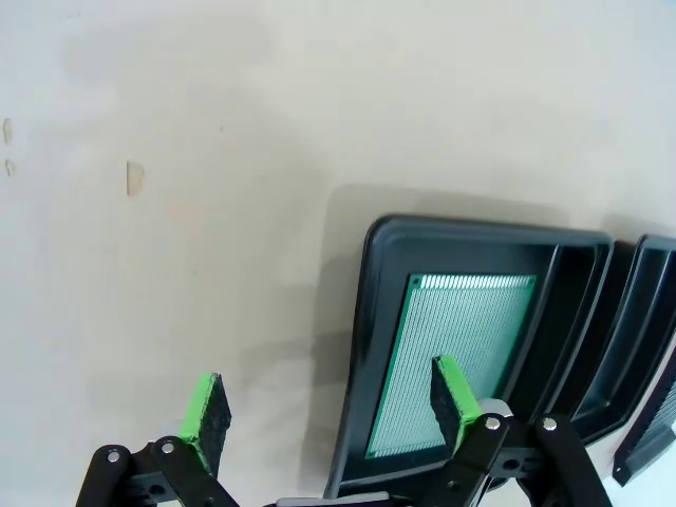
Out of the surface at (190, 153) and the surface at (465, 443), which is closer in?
surface at (465, 443)
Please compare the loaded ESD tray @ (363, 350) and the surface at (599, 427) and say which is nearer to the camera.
loaded ESD tray @ (363, 350)
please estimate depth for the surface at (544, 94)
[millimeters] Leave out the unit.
152
